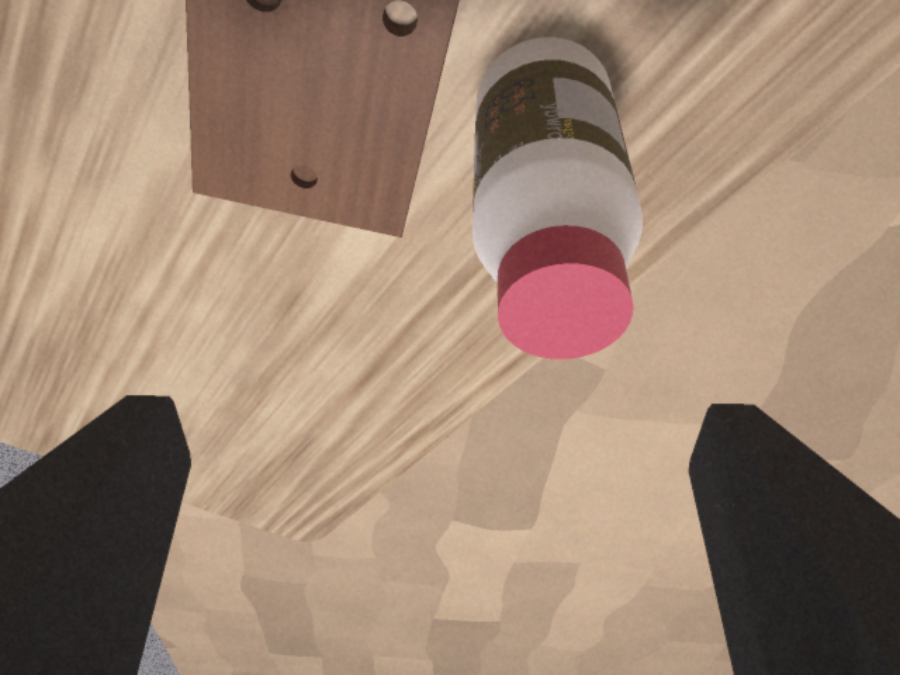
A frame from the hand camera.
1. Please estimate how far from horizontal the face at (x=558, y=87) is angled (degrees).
90°
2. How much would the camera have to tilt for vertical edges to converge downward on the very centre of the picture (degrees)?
47°
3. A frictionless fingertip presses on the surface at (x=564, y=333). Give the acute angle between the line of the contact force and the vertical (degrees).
0°
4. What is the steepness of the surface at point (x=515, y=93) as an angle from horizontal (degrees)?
90°
